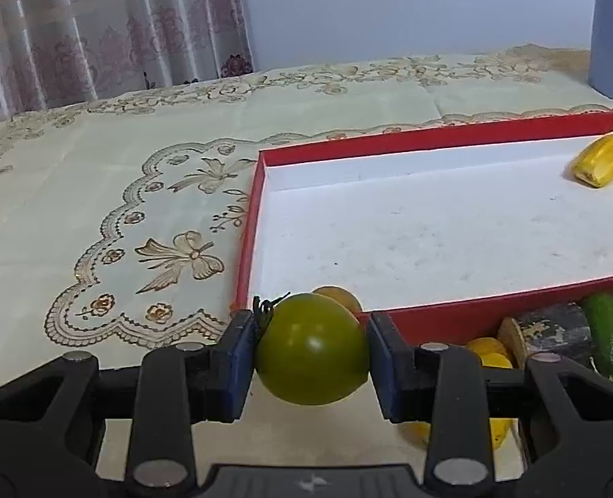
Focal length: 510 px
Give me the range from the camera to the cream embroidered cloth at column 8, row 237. 393 millimetres or so.
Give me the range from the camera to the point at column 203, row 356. 103 millimetres or so.
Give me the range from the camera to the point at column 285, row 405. 231 millimetres or so.
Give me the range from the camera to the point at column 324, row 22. 1273 millimetres or so.
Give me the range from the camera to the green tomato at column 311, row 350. 131 millimetres or so.
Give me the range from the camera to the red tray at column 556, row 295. 222 millimetres or so.
